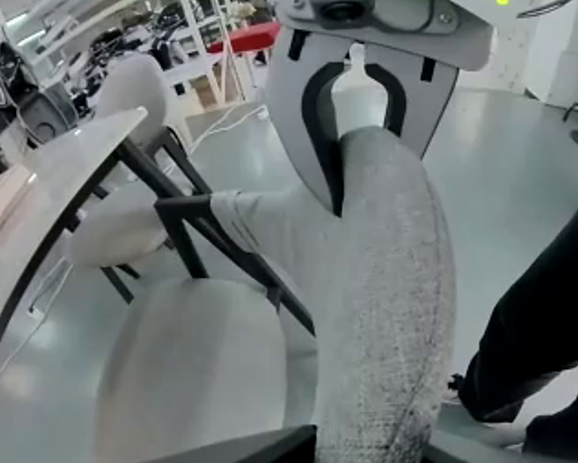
Prompt: closer one? the surface at x=231, y=108 / the surface at x=487, y=108
a. the surface at x=487, y=108 b. the surface at x=231, y=108
Response: a.

Prompt: closer one? the surface at x=496, y=220 / the surface at x=394, y=75
a. the surface at x=394, y=75 b. the surface at x=496, y=220
Response: a.

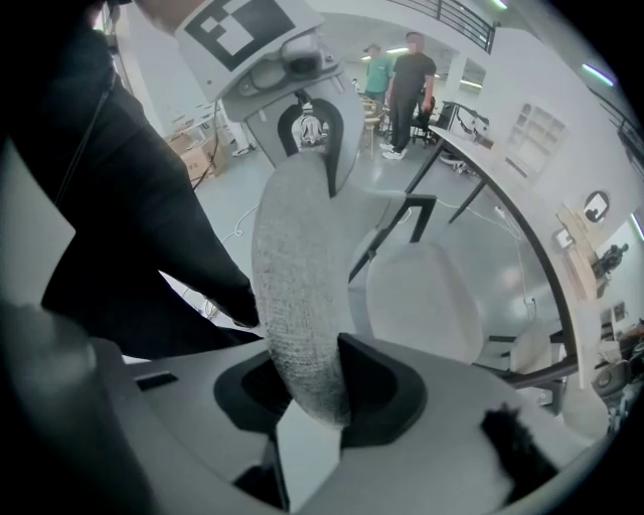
Prompt: closer one? the surface at x=329, y=180 / the surface at x=233, y=223
a. the surface at x=233, y=223 b. the surface at x=329, y=180
Response: b.

Prompt: closer one? the surface at x=400, y=161 / the surface at x=422, y=139
a. the surface at x=400, y=161 b. the surface at x=422, y=139
Response: a.

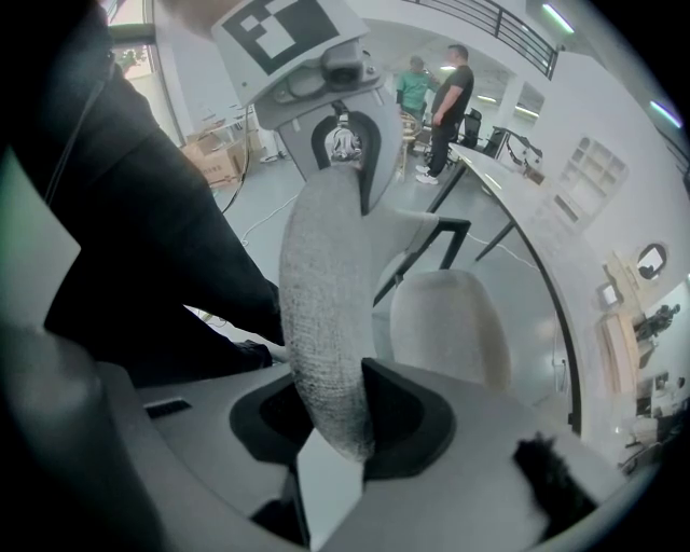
Prompt: closer one? the surface at x=286, y=207 / the surface at x=376, y=136
a. the surface at x=376, y=136 b. the surface at x=286, y=207
Response: a.

Prompt: closer one? the surface at x=271, y=154 / the surface at x=259, y=257
a. the surface at x=271, y=154 b. the surface at x=259, y=257
Response: b.

